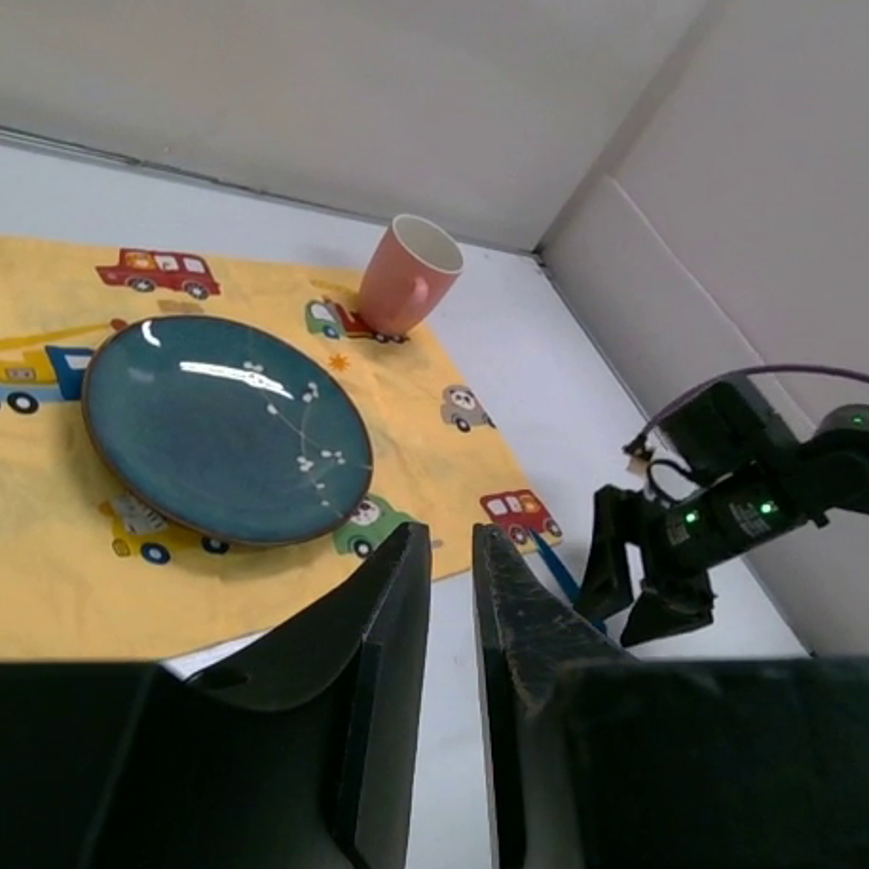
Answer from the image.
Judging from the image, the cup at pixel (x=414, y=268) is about 117 millimeters long.
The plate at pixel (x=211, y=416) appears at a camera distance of 553 millimeters.
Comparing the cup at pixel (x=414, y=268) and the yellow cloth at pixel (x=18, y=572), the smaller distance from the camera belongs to the yellow cloth.
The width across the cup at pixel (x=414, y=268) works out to 75 millimeters.
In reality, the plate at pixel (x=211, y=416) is 208 millimeters wide.
